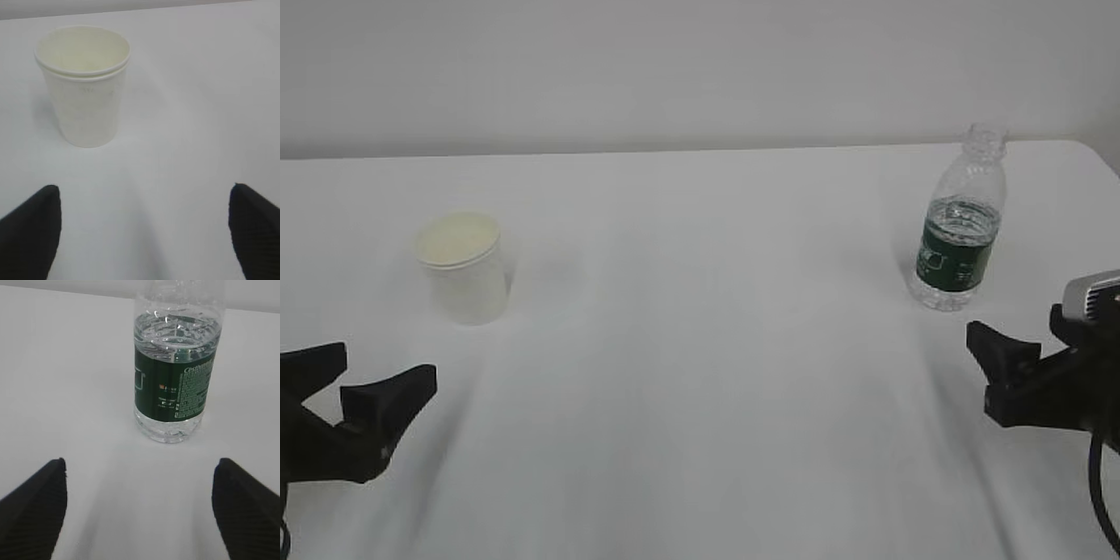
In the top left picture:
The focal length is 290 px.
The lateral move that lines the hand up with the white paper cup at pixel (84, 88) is 42 mm to the left.
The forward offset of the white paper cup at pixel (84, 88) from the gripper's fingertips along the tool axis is 98 mm.
